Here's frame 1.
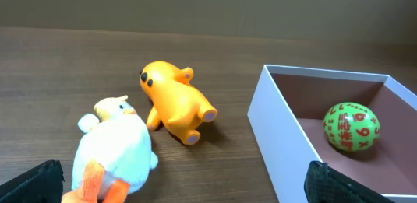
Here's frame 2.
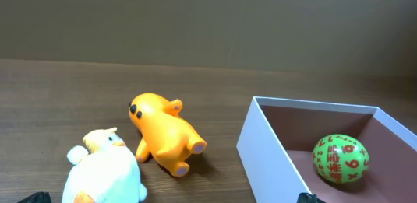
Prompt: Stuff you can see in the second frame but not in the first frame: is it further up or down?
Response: Up

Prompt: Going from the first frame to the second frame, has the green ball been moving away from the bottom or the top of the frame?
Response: The top

